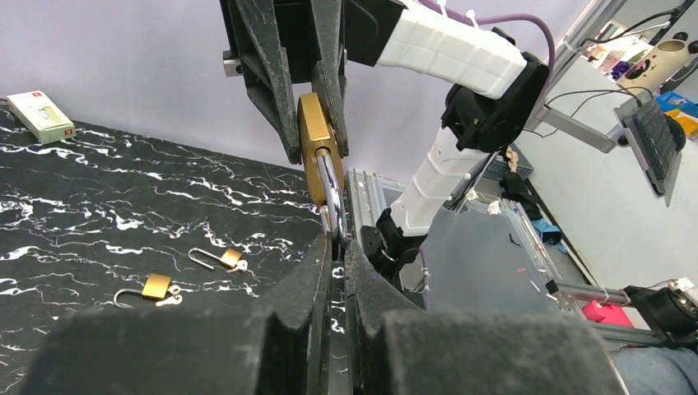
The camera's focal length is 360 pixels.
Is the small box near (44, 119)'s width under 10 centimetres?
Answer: Yes.
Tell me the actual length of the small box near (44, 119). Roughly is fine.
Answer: 11 centimetres.
